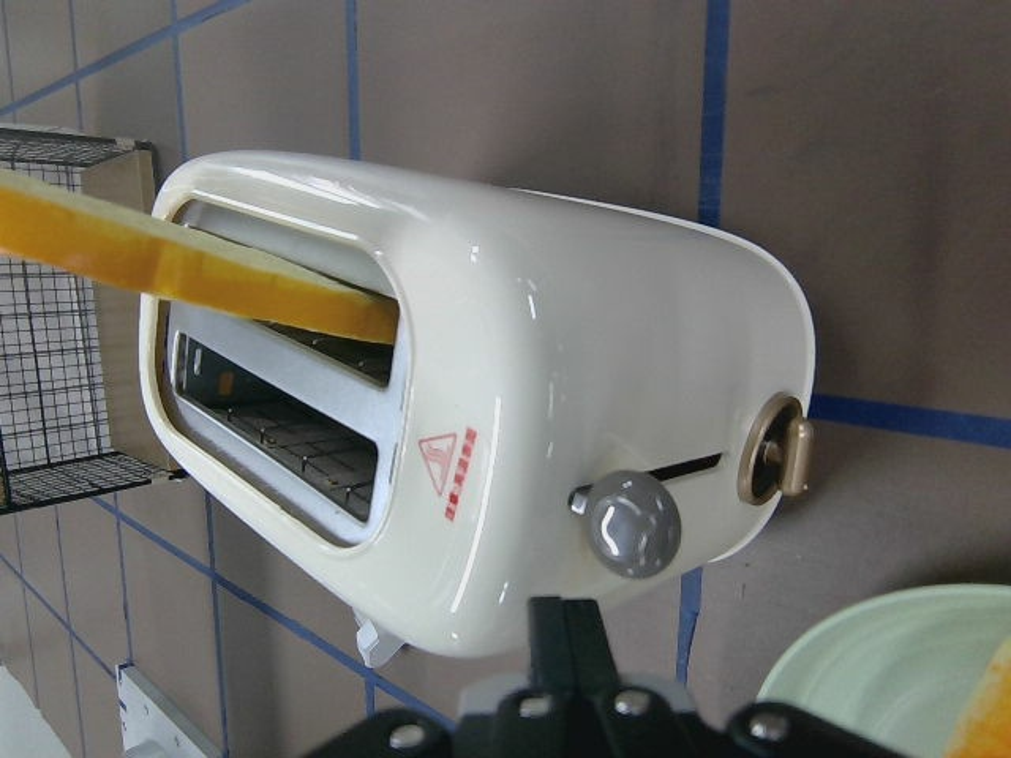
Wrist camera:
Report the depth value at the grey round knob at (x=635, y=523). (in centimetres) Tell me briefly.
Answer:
The depth of the grey round knob at (x=635, y=523) is 17 centimetres.
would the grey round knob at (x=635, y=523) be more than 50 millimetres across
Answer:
no
